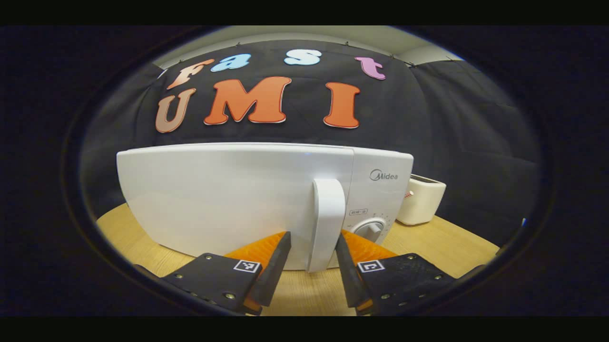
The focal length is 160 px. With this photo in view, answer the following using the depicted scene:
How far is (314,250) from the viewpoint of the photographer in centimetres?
11.9

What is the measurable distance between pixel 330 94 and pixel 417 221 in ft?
1.970

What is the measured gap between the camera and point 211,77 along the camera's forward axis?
19.81 inches

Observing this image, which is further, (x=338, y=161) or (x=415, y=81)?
(x=415, y=81)

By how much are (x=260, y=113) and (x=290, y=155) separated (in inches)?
23.04

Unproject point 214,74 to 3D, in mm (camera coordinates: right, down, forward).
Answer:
(-456, -578, 503)

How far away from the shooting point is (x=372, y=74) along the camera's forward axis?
496 mm

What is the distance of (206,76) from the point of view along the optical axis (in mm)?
496

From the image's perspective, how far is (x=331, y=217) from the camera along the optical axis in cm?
10.7

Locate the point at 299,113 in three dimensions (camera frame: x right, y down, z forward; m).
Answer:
(-0.022, -0.293, 0.592)

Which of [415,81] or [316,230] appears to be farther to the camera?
[415,81]

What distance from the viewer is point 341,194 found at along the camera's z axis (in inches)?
4.38

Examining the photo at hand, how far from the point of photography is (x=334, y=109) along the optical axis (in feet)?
1.787

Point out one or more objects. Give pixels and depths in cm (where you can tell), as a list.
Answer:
- microwave (247, 199): 12.2 cm
- round dial (370, 231): 14.2 cm
- light wooden table (452, 242)

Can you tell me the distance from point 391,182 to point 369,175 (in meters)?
0.031

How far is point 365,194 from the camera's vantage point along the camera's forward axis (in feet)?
0.444

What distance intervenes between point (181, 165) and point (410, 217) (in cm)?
43.7
